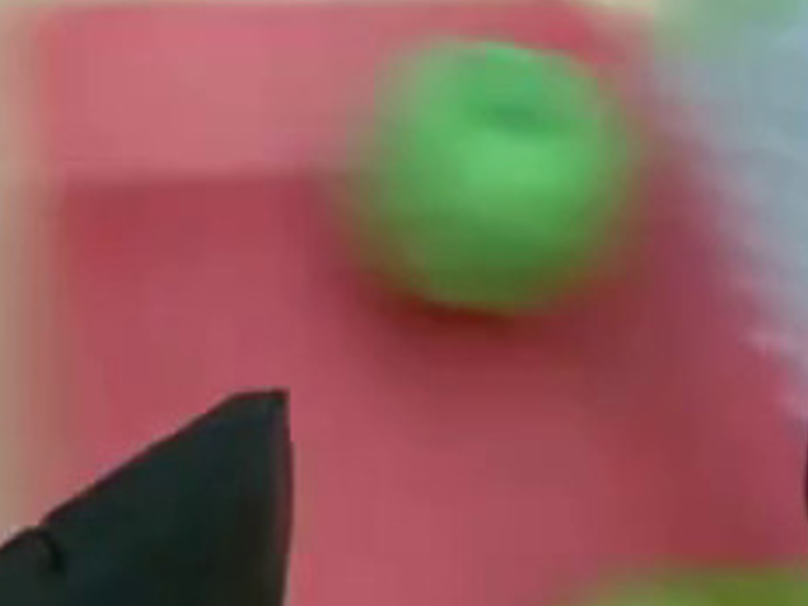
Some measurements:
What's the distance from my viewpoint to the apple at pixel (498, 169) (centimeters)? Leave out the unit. 30.0
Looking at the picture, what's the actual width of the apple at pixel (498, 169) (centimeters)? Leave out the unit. 7.5
